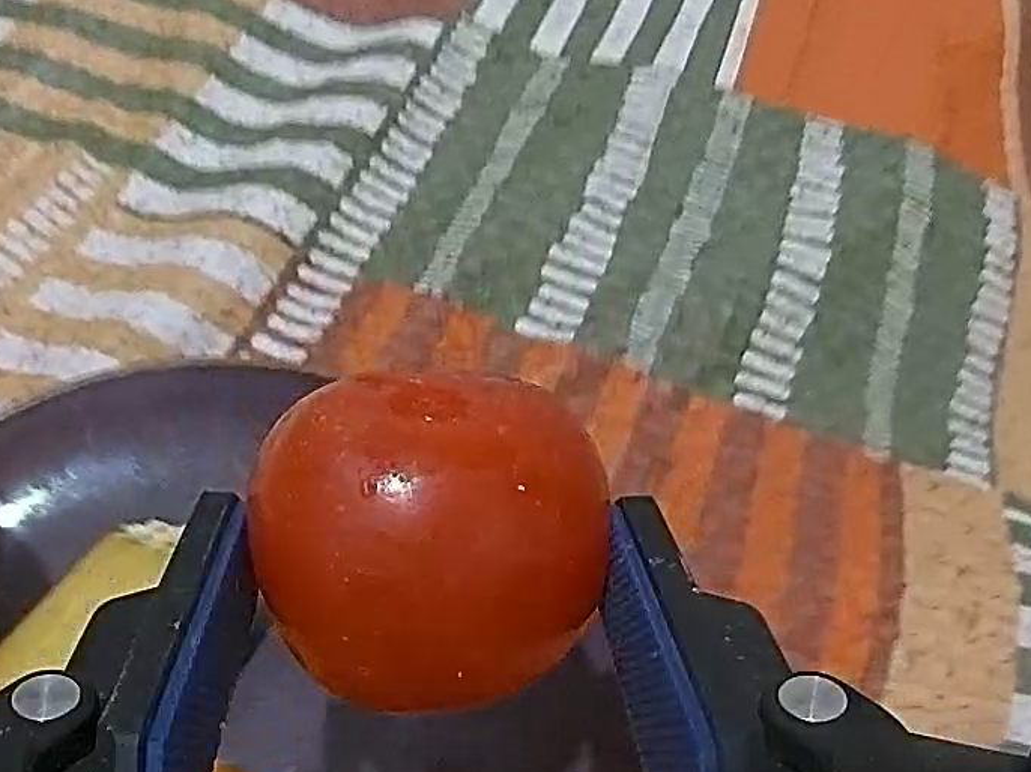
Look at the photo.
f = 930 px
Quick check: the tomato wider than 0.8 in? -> Yep.
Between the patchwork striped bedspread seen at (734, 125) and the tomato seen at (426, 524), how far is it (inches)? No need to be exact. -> The vector from the tomato seen at (426, 524) to the patchwork striped bedspread seen at (734, 125) has a length of 10 in.
